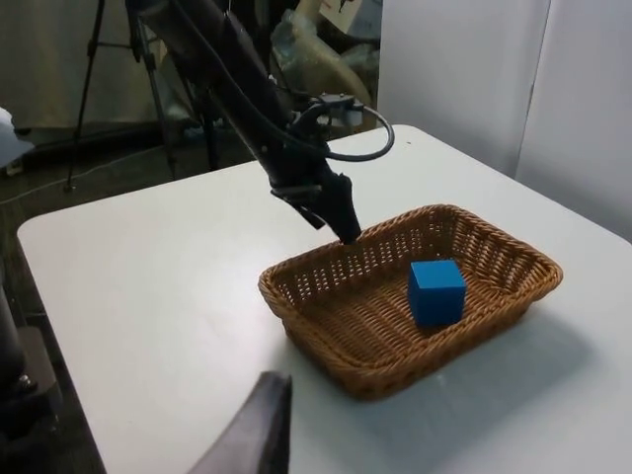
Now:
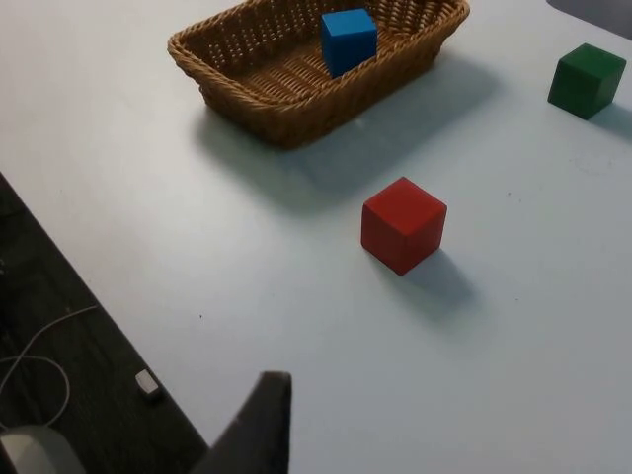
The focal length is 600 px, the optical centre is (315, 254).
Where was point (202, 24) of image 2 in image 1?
[294, 260]
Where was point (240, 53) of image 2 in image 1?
[326, 287]
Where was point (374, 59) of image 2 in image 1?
[463, 323]
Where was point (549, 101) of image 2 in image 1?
out of view
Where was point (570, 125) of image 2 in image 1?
out of view
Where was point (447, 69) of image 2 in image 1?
[534, 325]
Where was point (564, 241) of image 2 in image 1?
out of view
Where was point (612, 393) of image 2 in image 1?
out of view
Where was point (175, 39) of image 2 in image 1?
[266, 276]
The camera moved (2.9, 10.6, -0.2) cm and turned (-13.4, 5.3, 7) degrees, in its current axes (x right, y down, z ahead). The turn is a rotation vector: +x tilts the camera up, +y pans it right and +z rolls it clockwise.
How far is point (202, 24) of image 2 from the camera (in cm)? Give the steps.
Match in image 1: (294, 260)
Lens distortion: small
Without the rotation = (294, 260) rotated by (13.4, -5.3, -7) degrees = (229, 123)
Shift in y = 123 - 24 = 99 px
Pixels from centre = 123 - 254 = -131 px
Depth = (focal length * move down - pixels from centre * move ahead) / shift = (600 * 10.6 - (-131) * (-0.2)) / 99 = (6360 - 26.2) / 99 = 6333.8 / 99 = 64.0 cm
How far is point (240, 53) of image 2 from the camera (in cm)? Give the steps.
Match in image 1: (326, 287)
Lens distortion: small
Without the rotation = (326, 287) rotated by (13.4, -5.3, -7) degrees = (265, 147)
Shift in y = 147 - 53 = 94 px
Pixels from centre = 147 - 254 = -107 px
Depth = (focal length * move down - pixels from centre * move ahead) / shift = (600 * 10.6 - (-107) * (-0.2)) / 94 = (6360 - 21.4) / 94 = 6338.6 / 94 = 67.4 cm
